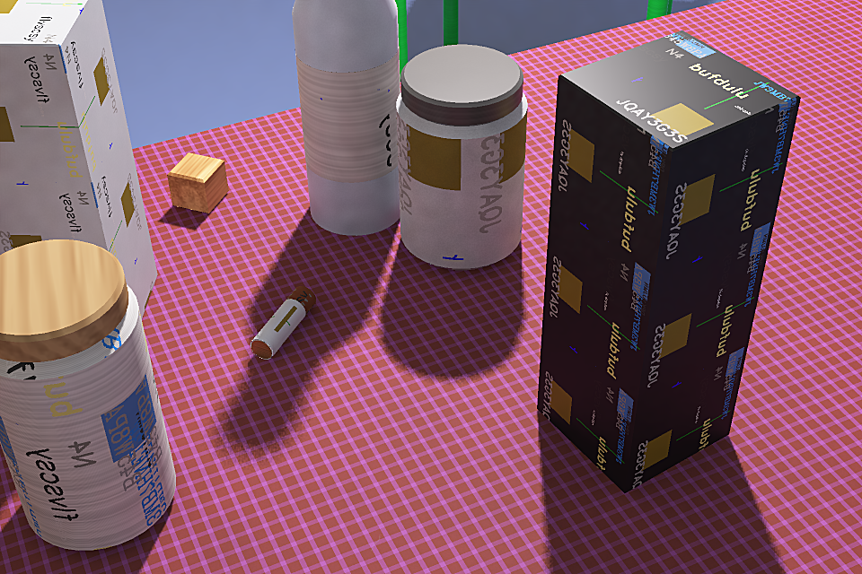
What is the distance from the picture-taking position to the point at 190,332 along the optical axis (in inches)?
26.76

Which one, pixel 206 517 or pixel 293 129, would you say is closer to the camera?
pixel 206 517

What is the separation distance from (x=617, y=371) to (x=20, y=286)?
26.3cm

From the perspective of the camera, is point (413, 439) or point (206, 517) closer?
point (206, 517)

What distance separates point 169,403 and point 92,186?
122 mm

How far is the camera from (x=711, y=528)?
22.36 inches

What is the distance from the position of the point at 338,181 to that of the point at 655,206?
0.934 ft

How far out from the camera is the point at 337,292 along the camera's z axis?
70.5 cm

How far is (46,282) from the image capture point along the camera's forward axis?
0.501 m

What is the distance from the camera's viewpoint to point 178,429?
2.040 ft

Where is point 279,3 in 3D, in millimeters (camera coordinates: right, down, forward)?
(-314, -590, 2492)

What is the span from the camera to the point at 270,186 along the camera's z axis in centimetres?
79.0

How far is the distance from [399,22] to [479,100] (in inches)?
46.44

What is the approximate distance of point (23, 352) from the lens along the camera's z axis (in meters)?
0.479

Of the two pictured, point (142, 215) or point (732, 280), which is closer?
point (732, 280)

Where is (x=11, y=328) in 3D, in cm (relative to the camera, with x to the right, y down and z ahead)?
(-16.7, 1.7, 47.9)

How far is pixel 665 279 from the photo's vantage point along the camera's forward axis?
502mm

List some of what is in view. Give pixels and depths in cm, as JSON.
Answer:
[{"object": "box", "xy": [657, 249], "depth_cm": 48.8}, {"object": "cube", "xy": [197, 183], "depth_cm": 75.2}]
